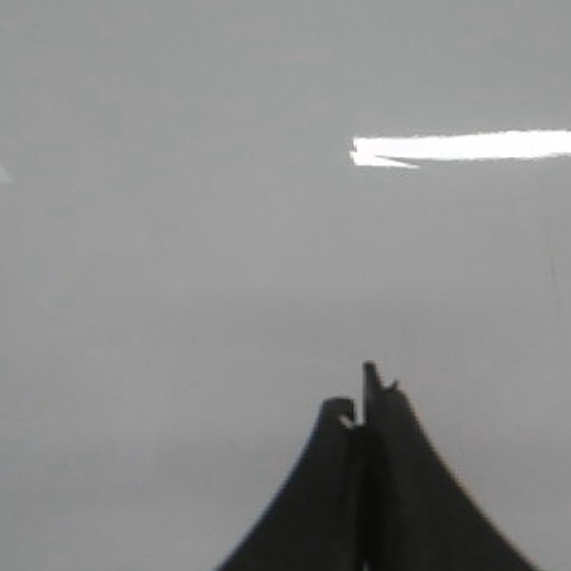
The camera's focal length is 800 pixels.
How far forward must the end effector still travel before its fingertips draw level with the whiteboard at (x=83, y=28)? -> roughly 27.1 cm
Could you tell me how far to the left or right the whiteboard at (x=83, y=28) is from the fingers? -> 12.6 cm to the left
